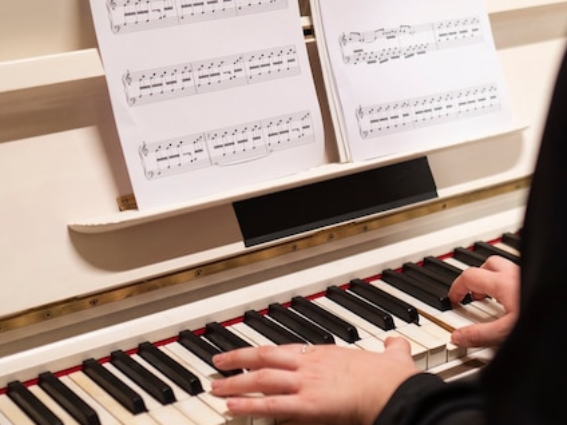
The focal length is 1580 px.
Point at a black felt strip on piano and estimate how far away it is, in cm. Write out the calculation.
Location: (334, 207)
Edge pixels: (238, 223), (431, 175)
Size in pixels = √((431 - 238)² + (223 - 175)²) = 199 px
Real size ≈ 19.0 cm
Distance = focal length × real size / size in pixels = 1580 × 19.0 / 199 = 150.9 cm
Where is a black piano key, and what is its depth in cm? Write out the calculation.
Location: (361, 308)
Edge pixels: (328, 289), (393, 326)
Size in pixels = √((393 - 328)² + (326 - 289)²) = 75 px
Real size ≈ 6.9 cm
Distance = focal length × real size / size in pixels = 1580 × 6.9 / 75 = 145.4 cm
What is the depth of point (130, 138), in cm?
135.4
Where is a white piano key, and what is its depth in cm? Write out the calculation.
Location: (373, 332)
Edge pixels: (314, 300), (425, 361)
Size in pixels = √((425 - 314)² + (361 - 300)²) = 127 px
Real size ≈ 11.3 cm
Distance = focal length × real size / size in pixels = 1580 × 11.3 / 127 = 140.6 cm
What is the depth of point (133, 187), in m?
1.360
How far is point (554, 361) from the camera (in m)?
0.958
